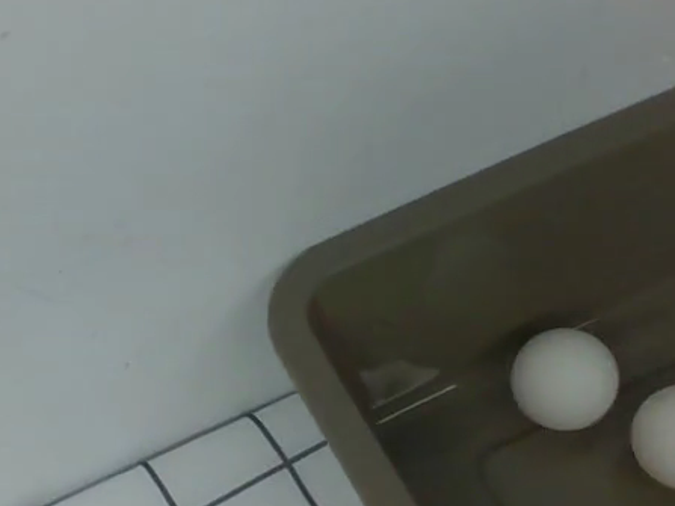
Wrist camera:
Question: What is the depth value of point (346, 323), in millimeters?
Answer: around 497 mm

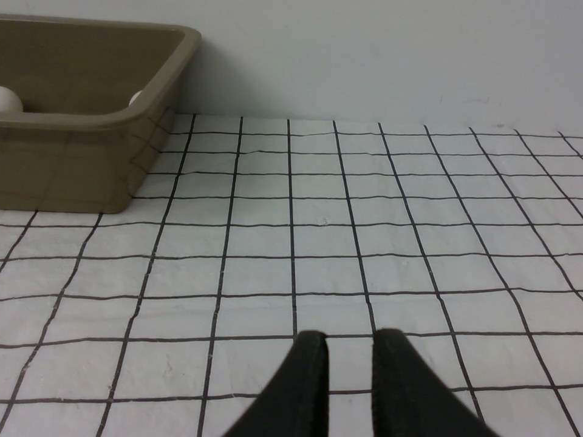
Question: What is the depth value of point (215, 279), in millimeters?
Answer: around 372 mm

